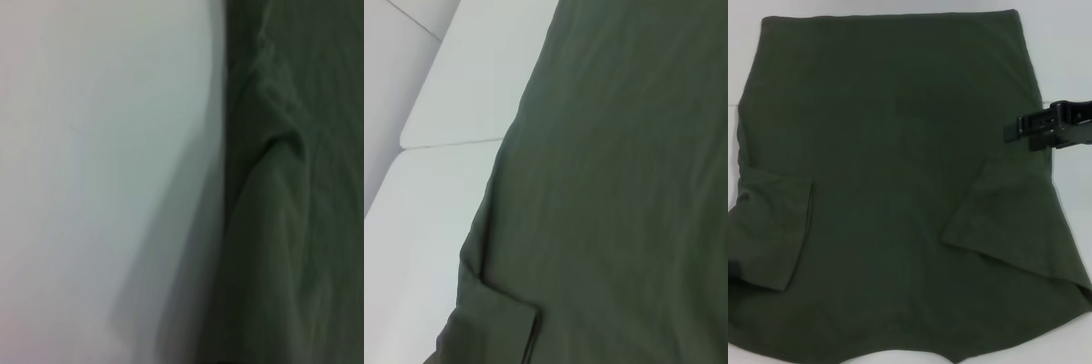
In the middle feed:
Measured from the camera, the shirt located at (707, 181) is 42.2 cm away.
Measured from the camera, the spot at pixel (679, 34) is 52.0 cm away.
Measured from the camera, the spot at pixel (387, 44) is 86.0 cm away.
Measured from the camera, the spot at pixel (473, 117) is 72.3 cm away.
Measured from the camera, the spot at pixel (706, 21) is 50.3 cm away.
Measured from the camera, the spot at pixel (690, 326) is 38.0 cm away.
